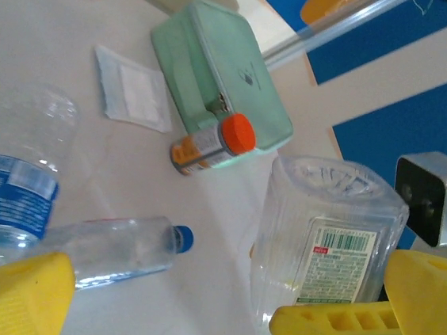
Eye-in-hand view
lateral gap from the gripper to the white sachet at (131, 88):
12.3 cm to the left
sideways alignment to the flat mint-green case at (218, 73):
1.0 cm to the left
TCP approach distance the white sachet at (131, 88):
32.9 cm
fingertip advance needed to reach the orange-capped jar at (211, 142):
28.9 cm
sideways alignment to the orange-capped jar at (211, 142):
1.9 cm to the left
